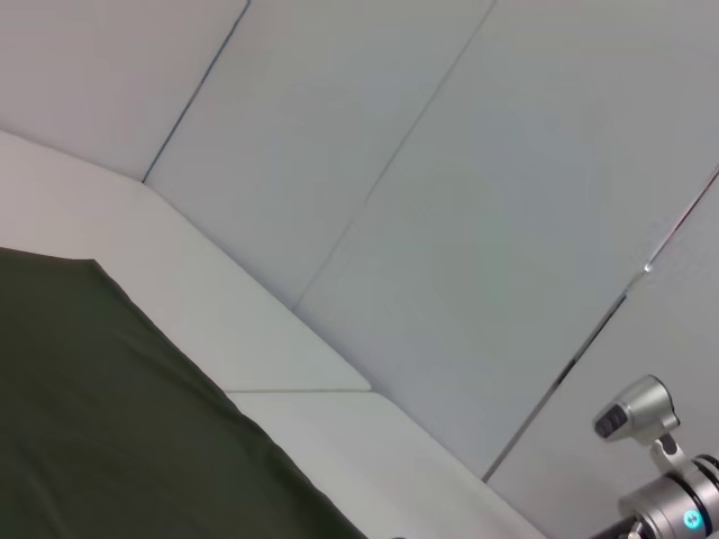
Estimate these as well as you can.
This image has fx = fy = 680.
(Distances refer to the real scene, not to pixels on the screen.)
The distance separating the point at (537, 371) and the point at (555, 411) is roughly 5.5 cm.
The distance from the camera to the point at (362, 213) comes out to 104.1 cm.
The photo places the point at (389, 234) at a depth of 101.6 cm.
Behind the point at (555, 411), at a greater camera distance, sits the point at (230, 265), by 19.9 cm.
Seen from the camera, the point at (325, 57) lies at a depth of 109.9 cm.
